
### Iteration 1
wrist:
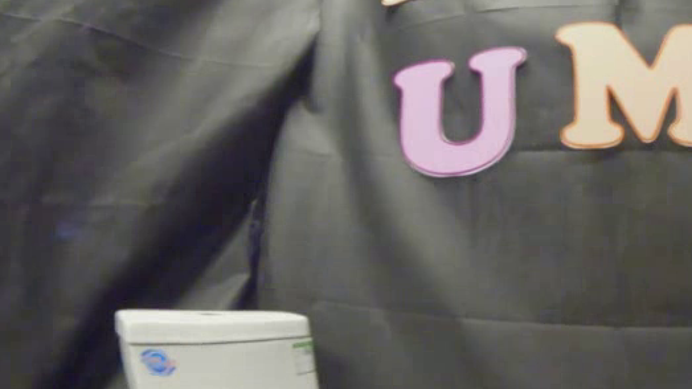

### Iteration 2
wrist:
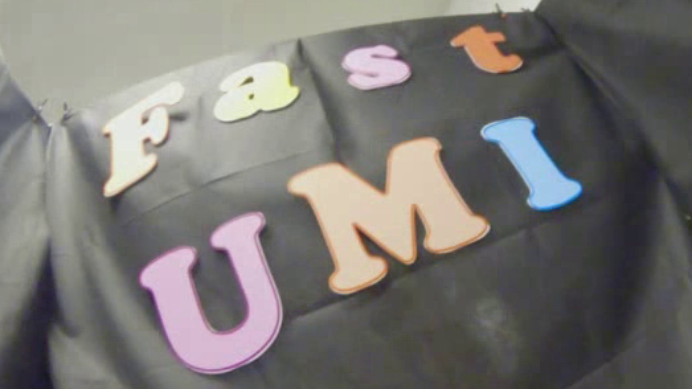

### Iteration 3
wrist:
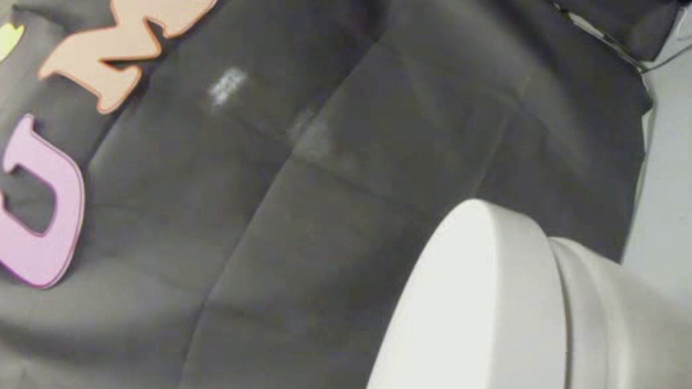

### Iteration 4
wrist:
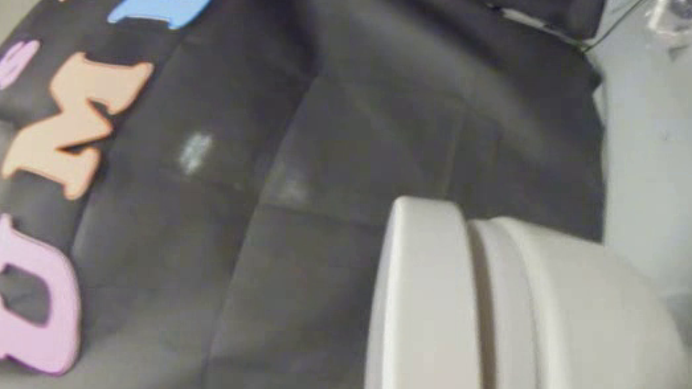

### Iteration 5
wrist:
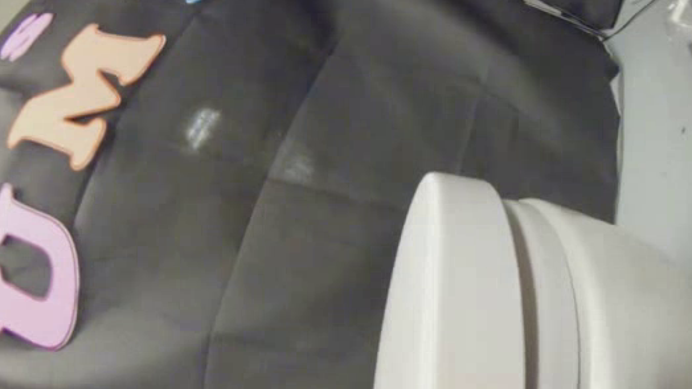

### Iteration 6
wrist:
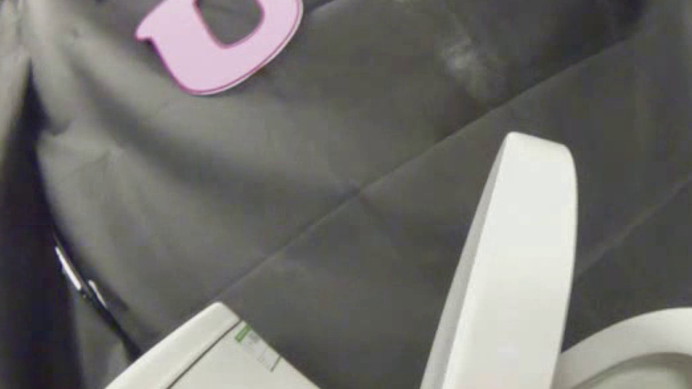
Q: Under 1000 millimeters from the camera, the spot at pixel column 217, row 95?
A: yes
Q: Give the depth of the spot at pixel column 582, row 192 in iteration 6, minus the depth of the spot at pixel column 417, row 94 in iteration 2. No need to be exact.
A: -441 millimeters
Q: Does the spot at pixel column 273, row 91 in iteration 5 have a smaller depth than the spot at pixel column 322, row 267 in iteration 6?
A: no
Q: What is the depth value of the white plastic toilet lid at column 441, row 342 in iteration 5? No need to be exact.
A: 132 millimeters
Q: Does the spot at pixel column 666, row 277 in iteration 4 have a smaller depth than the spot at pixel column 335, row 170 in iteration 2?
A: yes
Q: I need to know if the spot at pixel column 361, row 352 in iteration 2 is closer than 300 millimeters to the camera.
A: no
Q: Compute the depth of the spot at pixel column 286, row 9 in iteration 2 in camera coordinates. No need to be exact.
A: 2778 millimeters
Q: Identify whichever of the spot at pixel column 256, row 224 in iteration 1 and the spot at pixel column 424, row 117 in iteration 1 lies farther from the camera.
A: the spot at pixel column 256, row 224 in iteration 1
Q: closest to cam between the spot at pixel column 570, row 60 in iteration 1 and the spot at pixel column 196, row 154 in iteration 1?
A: the spot at pixel column 570, row 60 in iteration 1
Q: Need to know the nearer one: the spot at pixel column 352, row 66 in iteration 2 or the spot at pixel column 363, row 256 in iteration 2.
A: the spot at pixel column 363, row 256 in iteration 2
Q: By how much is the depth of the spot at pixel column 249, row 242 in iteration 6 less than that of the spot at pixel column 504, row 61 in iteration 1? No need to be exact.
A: 120 millimeters
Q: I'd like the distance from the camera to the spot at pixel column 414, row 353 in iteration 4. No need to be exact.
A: 131 millimeters
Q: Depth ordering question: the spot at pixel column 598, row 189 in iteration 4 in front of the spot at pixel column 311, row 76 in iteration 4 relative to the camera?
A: yes
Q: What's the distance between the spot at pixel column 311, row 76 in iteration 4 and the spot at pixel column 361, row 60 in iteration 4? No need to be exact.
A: 114 millimeters
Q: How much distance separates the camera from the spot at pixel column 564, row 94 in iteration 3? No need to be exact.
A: 801 millimeters
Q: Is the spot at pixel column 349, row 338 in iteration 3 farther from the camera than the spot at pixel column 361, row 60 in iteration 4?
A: no
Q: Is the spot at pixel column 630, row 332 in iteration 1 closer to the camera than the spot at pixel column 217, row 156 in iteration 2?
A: yes
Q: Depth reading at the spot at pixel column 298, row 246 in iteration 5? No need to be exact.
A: 732 millimeters
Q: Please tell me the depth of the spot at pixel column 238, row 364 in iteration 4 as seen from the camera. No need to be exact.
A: 656 millimeters
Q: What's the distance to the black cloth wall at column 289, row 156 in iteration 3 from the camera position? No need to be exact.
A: 768 millimeters
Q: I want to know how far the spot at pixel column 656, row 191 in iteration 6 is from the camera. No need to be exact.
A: 653 millimeters
